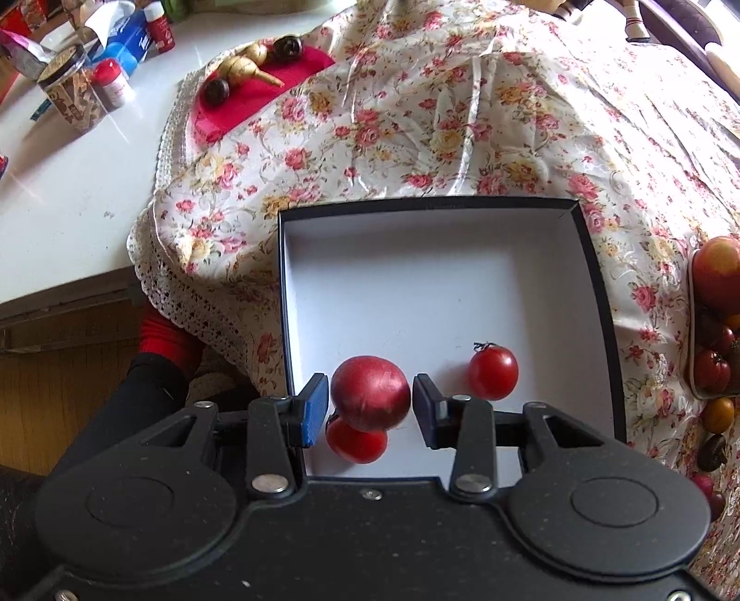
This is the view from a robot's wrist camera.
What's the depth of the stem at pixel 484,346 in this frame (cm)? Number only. 21.1
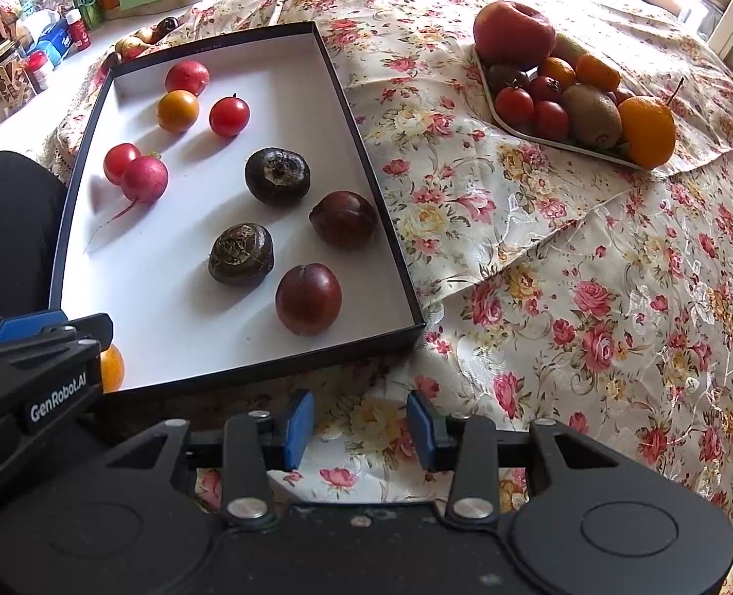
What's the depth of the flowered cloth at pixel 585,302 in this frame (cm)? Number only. 22.6
